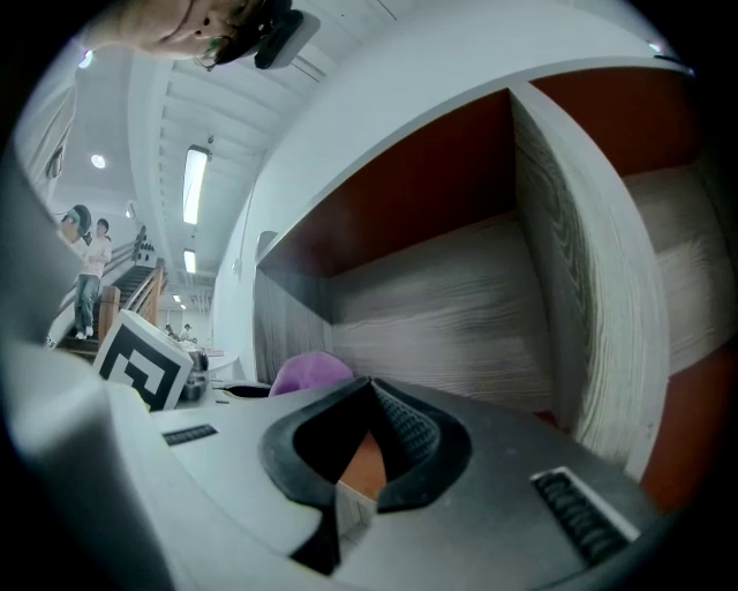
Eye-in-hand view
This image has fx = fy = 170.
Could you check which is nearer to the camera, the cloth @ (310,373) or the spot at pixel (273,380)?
The cloth @ (310,373) is in front.
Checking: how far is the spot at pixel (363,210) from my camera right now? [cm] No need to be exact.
It's roughly 14 centimeters from the lens.
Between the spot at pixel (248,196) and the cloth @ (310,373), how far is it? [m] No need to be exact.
~1.75 meters
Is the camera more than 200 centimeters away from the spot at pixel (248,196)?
no
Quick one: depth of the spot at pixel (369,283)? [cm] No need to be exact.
The camera is 26 centimeters from the spot at pixel (369,283).
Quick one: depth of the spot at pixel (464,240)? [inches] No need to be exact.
The spot at pixel (464,240) sits about 7 inches away.
